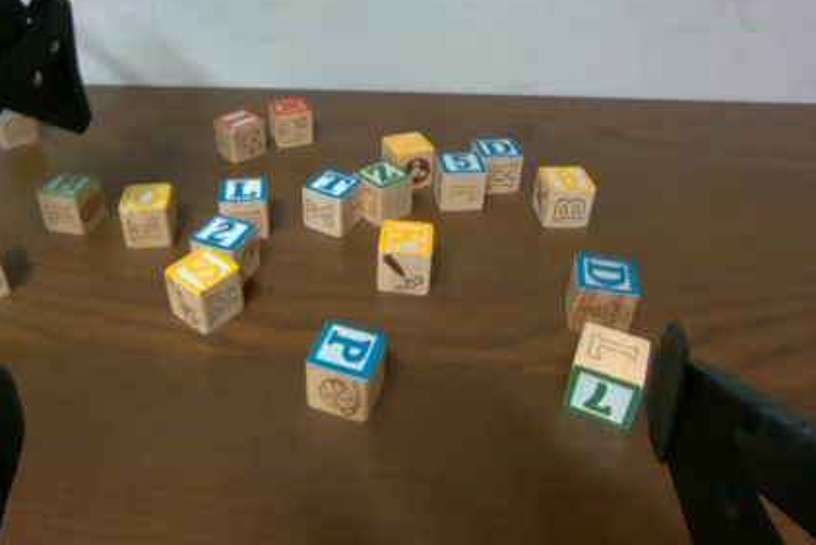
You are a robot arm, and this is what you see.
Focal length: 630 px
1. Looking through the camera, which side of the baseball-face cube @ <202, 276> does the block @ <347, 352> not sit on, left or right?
left
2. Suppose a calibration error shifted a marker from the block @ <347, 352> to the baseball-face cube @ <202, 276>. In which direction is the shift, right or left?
left
